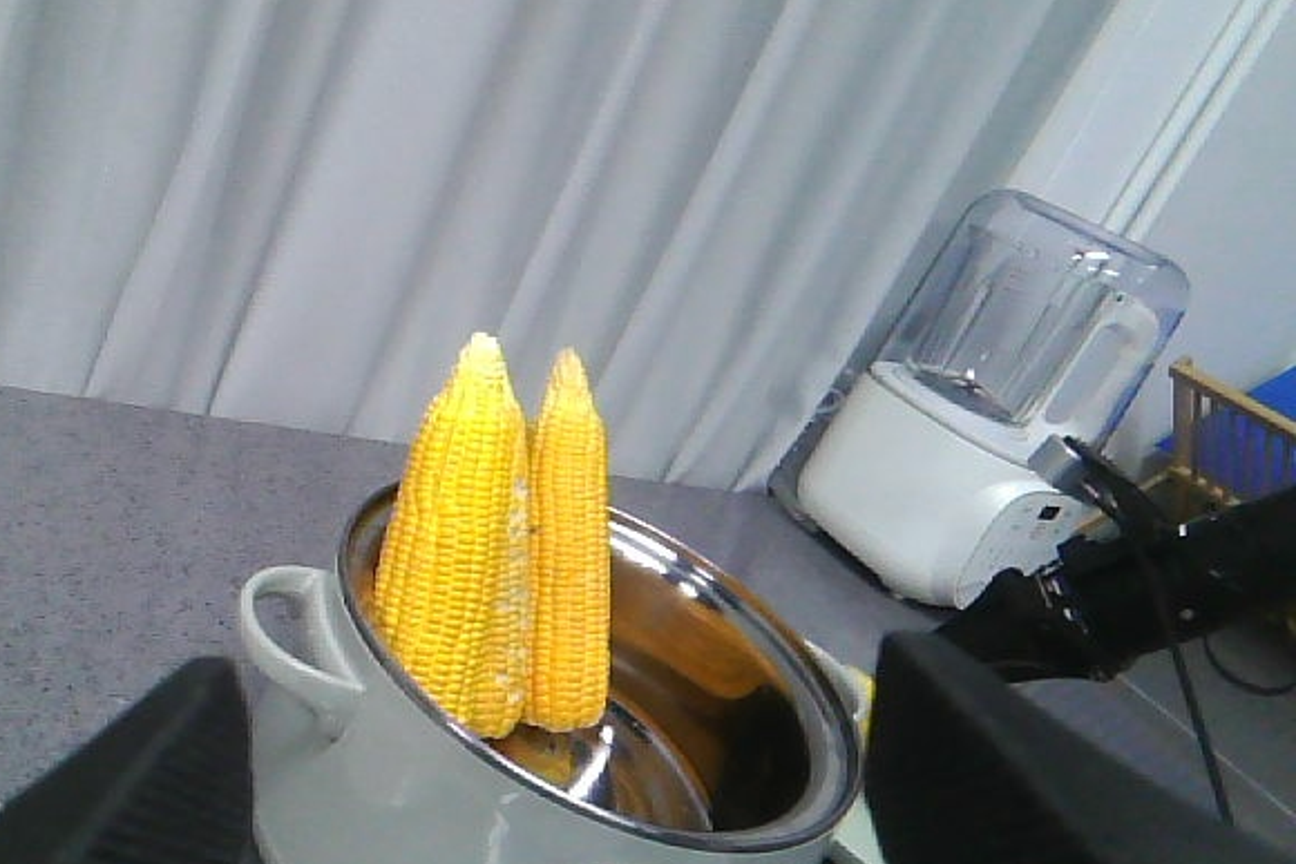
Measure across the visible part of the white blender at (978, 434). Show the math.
Real span ~ 35.7 cm
Edges: (884, 582), (1109, 233)
Apparent span = sqrt((1109 - 884)**2 + (582 - 233)**2) = 415 px
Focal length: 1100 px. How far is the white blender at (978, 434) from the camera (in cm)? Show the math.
Distance from the camera = focal length * real span / apparent span = 1100 * 35.7 / 415 = 94.6 cm
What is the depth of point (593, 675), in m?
0.519
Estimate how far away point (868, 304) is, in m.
1.024
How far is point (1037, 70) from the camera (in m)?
1.007
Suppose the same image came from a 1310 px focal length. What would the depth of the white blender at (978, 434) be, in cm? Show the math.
Distance from the camera = focal length * real span / apparent span = 1310 * 35.7 / 415 = 112.7 cm
